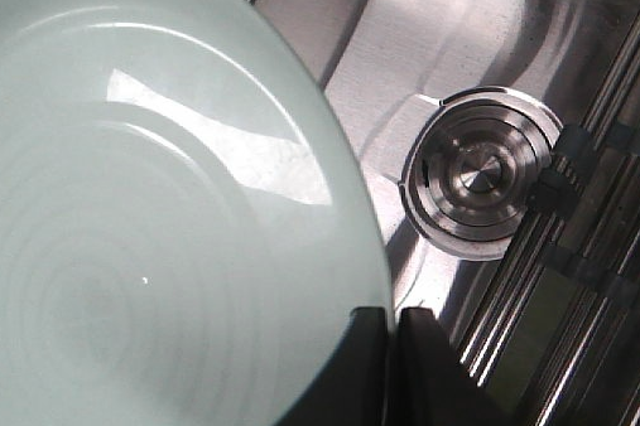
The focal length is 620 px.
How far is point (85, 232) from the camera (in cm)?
16.1
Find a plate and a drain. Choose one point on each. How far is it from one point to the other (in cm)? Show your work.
Plate: pixel (188, 251), depth ≈ 15.3 cm
Drain: pixel (484, 148), depth ≈ 50.1 cm
Gap across the image ≈ 13.4 cm
Depth gap = 50.1 - 15.3 = 34.8 cm
Distance = sqrt(gap across the image^2 + depth gap^2) = sqrt(13.4^2 + 34.8^2) = 37.3 cm
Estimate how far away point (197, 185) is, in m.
0.152
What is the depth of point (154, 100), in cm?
15.7
